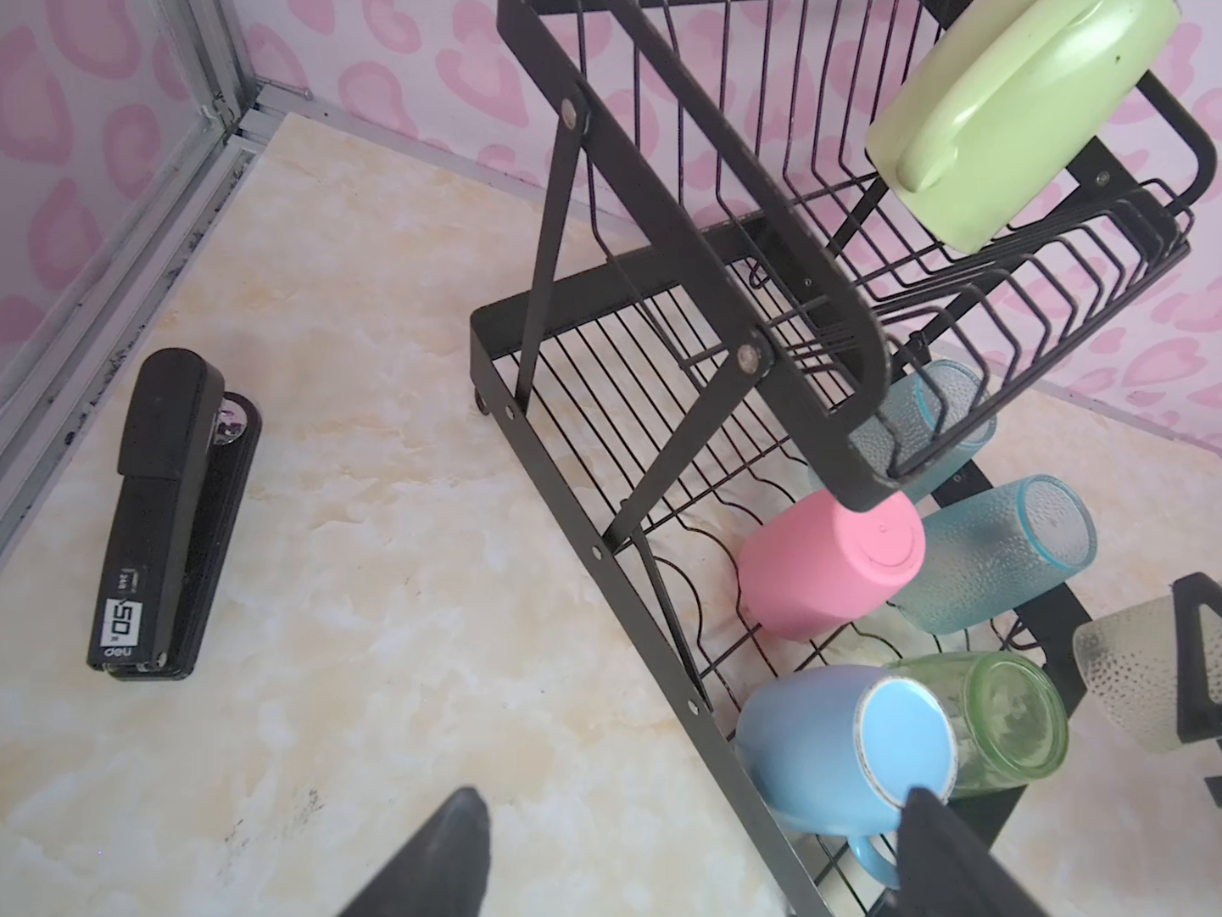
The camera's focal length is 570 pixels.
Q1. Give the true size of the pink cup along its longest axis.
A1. 120 millimeters.

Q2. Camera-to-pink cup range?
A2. 306 millimeters.

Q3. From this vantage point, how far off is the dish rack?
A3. 176 millimeters.

